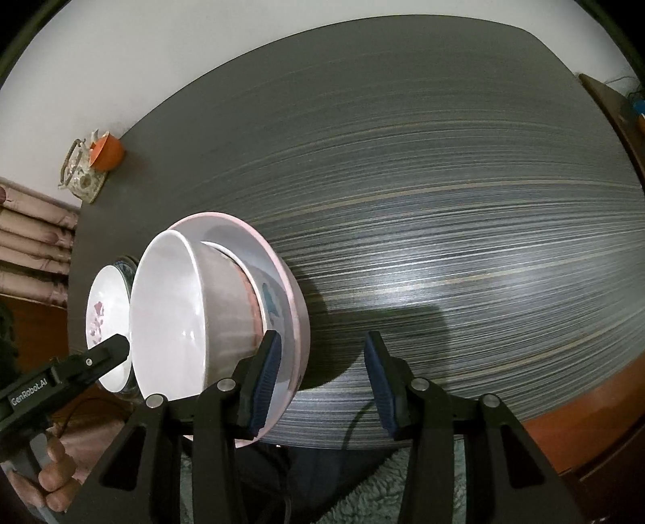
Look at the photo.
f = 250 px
Q: Give me the range from the camera to the point at (267,157). In cm, please. Round it. Spell it out.
A: twenty-three centimetres
Q: The point at (527,199) or the point at (437,106): which one is nearer the camera?
A: the point at (527,199)
Q: Distance of the point at (131,261) from the lens? In cm, please. Round it. Spell it out.
A: twenty-four centimetres
